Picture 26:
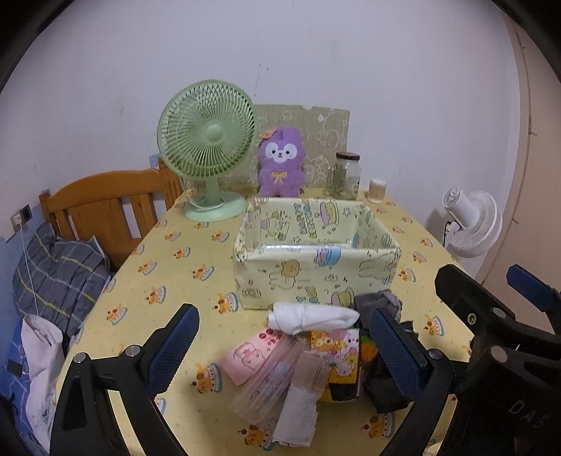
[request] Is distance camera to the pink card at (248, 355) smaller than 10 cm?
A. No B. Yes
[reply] A
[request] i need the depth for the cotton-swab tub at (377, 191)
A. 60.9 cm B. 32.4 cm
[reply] A
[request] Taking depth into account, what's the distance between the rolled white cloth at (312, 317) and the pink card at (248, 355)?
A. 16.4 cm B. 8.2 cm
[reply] B
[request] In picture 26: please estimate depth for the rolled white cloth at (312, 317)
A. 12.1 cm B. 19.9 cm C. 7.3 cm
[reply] B
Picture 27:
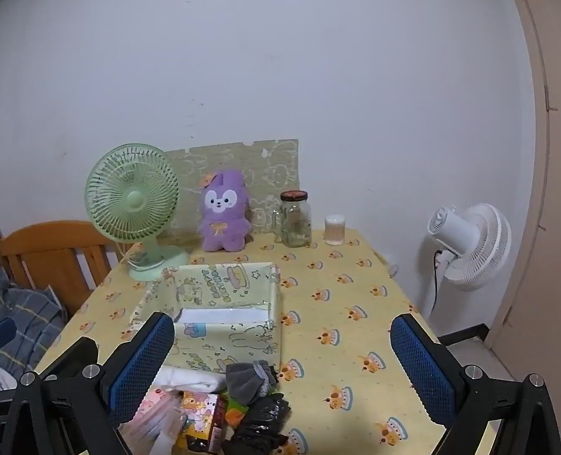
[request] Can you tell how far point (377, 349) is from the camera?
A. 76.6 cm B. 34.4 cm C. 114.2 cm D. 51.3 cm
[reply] B
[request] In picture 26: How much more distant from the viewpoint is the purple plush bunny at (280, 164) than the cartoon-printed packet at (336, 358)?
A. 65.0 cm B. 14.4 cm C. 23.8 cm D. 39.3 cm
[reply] D
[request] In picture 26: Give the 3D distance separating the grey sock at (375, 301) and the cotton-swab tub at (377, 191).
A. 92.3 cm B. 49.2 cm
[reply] B
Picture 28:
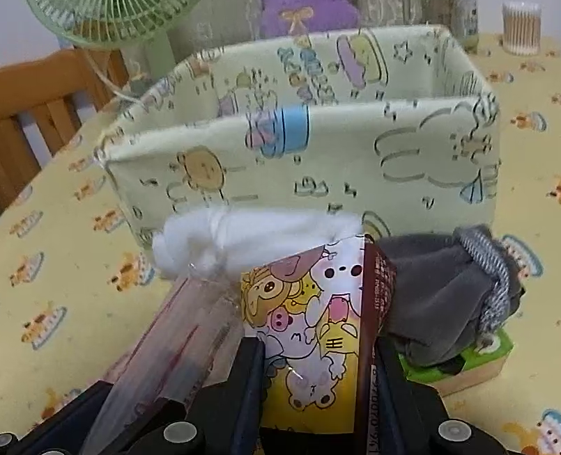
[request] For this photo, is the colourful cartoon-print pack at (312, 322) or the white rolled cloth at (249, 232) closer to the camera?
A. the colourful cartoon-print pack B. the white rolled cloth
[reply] A
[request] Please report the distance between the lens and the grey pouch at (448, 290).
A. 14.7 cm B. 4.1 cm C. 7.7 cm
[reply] A
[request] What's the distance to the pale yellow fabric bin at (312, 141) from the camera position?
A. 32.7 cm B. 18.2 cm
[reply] B
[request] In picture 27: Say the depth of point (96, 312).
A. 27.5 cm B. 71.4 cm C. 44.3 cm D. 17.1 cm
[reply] C
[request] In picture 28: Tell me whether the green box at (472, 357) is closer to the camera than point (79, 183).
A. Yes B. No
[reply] A
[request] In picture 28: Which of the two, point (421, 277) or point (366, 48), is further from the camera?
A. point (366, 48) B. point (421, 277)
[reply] A
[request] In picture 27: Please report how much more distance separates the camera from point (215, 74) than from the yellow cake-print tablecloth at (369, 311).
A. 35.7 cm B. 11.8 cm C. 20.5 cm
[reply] C
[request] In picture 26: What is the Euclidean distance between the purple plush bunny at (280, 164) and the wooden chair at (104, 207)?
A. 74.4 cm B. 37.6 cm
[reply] A
